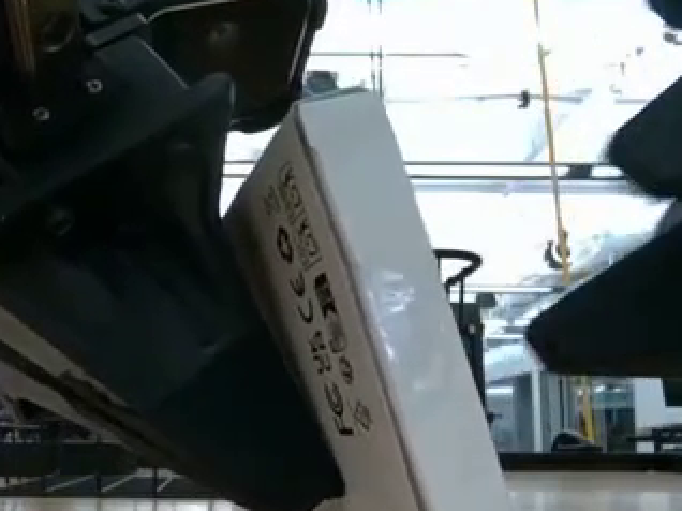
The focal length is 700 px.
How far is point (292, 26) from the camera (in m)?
0.167
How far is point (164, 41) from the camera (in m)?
0.157
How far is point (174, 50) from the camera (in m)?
0.160
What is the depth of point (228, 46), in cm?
16.5
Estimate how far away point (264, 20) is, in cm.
16.2
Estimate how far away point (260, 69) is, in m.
0.176
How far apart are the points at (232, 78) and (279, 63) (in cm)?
1.3
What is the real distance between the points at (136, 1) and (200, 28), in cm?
2.4
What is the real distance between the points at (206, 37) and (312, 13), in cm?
2.5
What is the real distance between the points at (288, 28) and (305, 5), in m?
0.007
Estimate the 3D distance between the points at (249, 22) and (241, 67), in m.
0.014
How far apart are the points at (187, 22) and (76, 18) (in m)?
0.029
